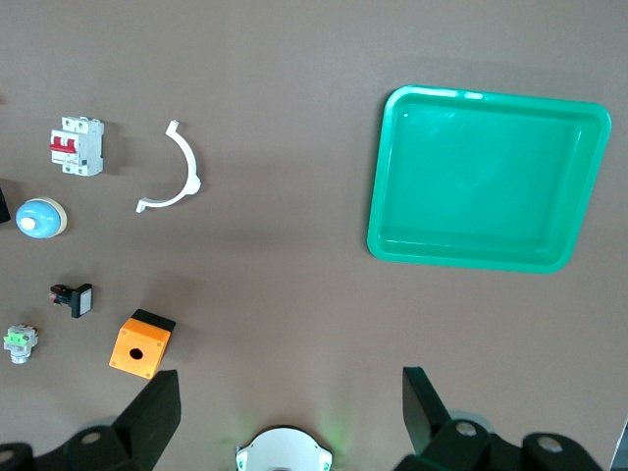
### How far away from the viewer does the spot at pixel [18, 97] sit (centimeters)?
55.3 centimetres

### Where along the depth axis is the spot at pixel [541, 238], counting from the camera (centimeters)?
62.1 centimetres

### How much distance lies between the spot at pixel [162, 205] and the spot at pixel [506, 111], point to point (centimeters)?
53.7 centimetres

